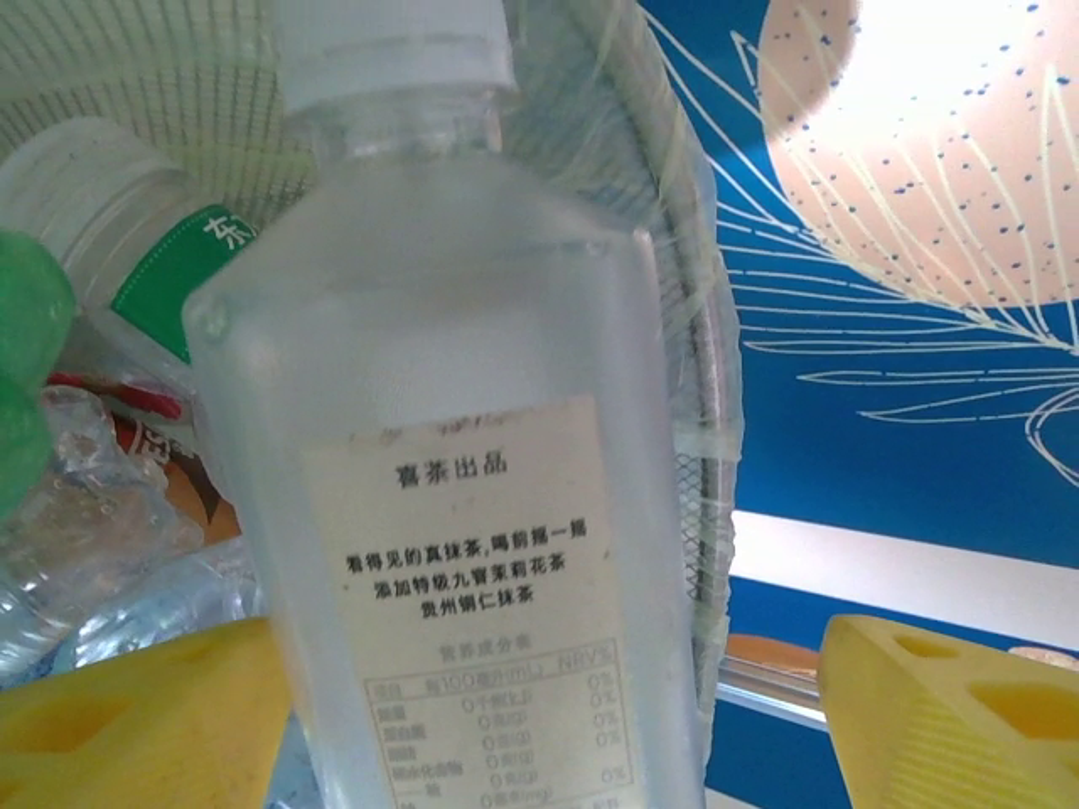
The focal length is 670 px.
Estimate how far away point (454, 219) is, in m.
0.073
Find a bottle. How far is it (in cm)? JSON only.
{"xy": [429, 354], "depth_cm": 6.9}
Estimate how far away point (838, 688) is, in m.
0.087
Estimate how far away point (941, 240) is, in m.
0.250
